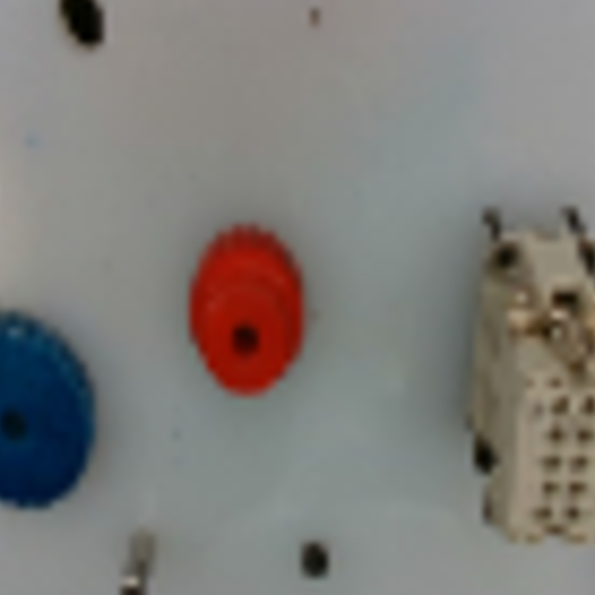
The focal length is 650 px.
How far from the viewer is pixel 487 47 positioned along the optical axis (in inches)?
11.74

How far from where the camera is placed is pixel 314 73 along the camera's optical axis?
1.006 feet

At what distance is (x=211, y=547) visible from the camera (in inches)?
15.64

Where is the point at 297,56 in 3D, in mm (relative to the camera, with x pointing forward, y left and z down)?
(305, 0, -117)

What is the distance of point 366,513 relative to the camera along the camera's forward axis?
383mm

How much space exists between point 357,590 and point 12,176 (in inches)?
13.13

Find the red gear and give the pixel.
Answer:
[245,306]

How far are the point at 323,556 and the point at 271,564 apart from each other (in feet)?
0.112

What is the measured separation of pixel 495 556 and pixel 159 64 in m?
0.356

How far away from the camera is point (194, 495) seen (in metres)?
0.384

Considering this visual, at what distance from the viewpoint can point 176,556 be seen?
40.2 cm

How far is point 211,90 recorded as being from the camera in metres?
0.314

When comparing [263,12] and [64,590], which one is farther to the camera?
[64,590]

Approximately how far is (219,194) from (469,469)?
0.215 metres

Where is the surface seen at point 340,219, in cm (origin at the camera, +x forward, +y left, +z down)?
(33.0, -2.2, -3.9)

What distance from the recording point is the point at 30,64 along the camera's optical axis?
317 millimetres
